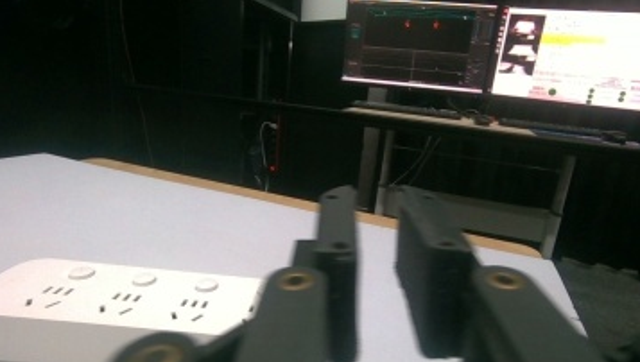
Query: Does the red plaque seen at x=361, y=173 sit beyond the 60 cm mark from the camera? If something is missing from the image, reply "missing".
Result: missing
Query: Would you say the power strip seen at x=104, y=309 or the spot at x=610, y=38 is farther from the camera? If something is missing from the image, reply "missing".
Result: the spot at x=610, y=38
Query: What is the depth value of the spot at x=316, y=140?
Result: 239 cm
